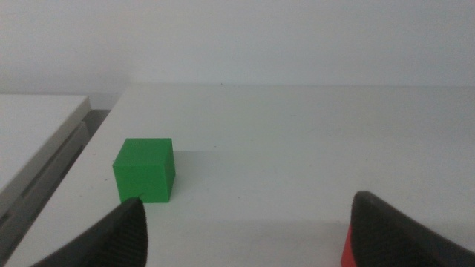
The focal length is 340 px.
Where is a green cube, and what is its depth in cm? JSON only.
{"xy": [145, 170], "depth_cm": 34.1}
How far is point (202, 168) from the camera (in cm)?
42.0
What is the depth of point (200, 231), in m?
0.34
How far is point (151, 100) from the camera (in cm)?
58.5
